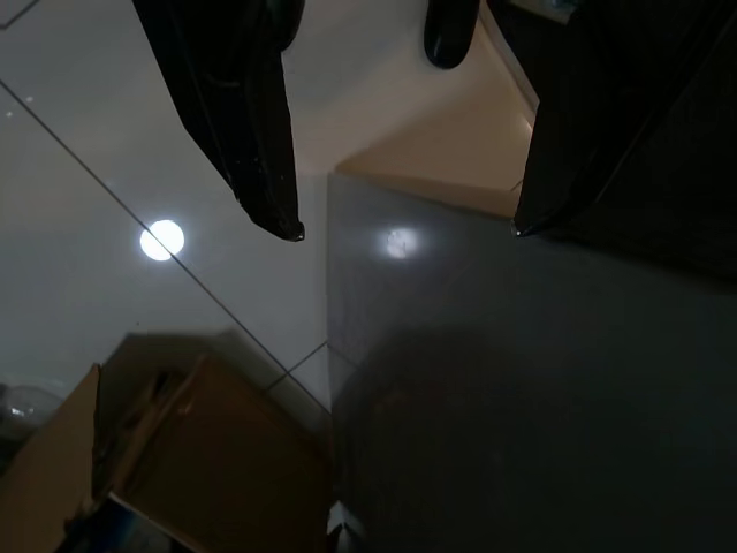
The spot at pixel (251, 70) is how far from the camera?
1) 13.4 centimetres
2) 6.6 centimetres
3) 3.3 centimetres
2) 6.6 centimetres
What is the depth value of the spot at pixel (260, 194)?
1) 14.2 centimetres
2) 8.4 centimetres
2) 8.4 centimetres
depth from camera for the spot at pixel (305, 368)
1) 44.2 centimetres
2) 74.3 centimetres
2) 74.3 centimetres
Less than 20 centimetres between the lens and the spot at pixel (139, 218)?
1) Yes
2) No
2) No
